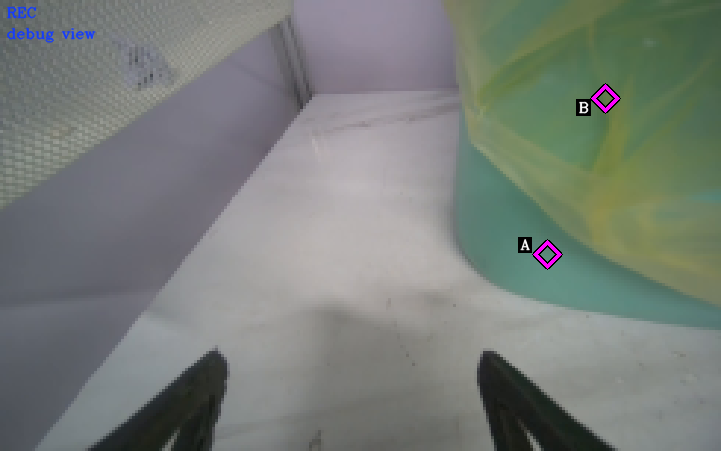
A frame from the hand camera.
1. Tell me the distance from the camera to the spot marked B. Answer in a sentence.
The range from the camera to the spot marked B is 68 mm.
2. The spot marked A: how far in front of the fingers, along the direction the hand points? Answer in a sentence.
The fingertips would draw even with the spot marked A after a forward move of 43 mm.
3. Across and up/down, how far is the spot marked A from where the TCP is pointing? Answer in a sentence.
The lateral and vertical move bringing the gripper in line with the spot marked A is 97 mm right and 18 mm up.
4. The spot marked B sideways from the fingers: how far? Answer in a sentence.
For the fingers to line up with the spot marked B, the hand should shift 68 mm right.
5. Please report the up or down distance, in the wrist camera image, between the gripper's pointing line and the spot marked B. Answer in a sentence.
The TCP, moving up or down in the tool frame to center on the spot marked B, needs to go 85 mm up.
